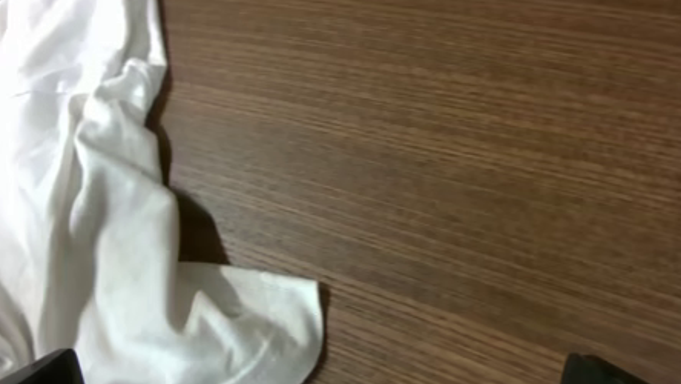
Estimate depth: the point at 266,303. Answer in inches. 7.5in
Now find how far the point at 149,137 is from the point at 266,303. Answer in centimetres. 9.8cm
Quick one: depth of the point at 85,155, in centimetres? 21.0cm
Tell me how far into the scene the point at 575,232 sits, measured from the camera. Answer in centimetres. 17.1cm
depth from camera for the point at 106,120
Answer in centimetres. 22.4cm
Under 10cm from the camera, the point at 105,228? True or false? false
